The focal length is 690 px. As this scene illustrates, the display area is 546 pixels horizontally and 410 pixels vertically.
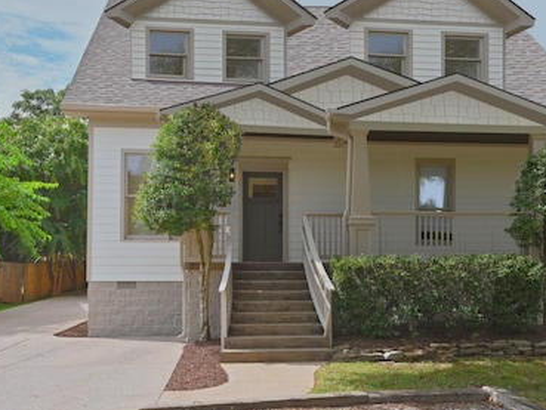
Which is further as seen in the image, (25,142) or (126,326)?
(25,142)

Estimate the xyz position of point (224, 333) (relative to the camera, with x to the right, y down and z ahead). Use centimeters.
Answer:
(-70, 187, 1000)

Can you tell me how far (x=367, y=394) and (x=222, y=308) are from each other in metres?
3.79

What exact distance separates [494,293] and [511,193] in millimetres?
4490

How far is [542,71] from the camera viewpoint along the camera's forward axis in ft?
50.6

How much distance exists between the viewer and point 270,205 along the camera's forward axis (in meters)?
14.2

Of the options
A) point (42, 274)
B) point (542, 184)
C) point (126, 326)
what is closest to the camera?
point (542, 184)

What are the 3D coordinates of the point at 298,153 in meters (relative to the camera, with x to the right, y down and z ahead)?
(0.52, -1.06, 14.02)

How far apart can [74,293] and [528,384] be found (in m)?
24.7

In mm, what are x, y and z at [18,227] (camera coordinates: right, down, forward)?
(-5891, 519, 16320)

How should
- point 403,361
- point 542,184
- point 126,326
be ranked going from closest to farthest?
point 403,361 → point 542,184 → point 126,326

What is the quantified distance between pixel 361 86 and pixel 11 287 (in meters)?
16.1

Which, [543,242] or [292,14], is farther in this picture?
[292,14]

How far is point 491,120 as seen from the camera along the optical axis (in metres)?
11.6

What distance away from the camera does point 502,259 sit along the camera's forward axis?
34.6 feet

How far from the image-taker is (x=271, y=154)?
1398 cm

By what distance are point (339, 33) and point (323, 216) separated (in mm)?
5453

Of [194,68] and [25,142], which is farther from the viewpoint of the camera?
[25,142]

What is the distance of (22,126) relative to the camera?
3012 centimetres

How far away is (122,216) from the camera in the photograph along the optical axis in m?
13.4

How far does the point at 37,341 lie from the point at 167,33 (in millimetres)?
6553

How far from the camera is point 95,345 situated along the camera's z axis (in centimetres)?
1189

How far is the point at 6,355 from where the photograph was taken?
1059 cm
